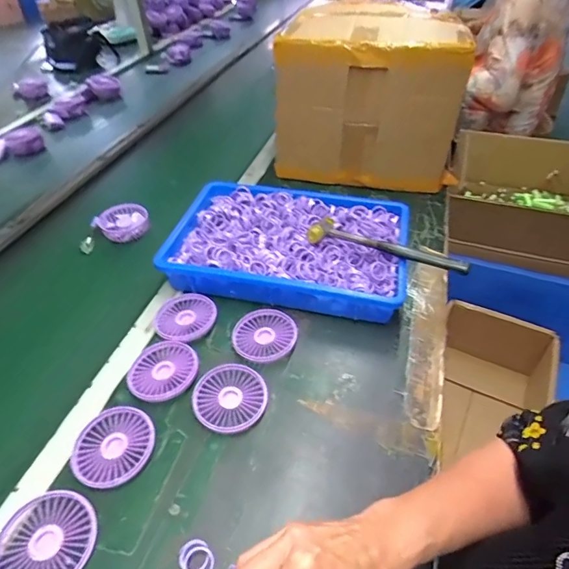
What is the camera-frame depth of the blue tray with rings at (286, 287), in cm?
67.3
